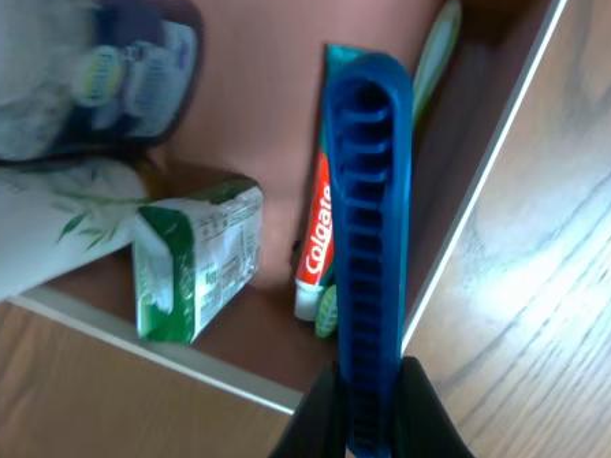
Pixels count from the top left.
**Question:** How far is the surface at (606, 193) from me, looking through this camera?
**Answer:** 8.6 in

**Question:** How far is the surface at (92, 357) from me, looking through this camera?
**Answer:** 11.8 in

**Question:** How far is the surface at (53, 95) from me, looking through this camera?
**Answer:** 6.5 in

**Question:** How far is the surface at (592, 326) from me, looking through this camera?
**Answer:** 9.3 in

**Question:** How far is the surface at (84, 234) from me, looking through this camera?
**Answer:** 7.8 in

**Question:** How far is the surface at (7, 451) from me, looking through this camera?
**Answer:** 12.9 in

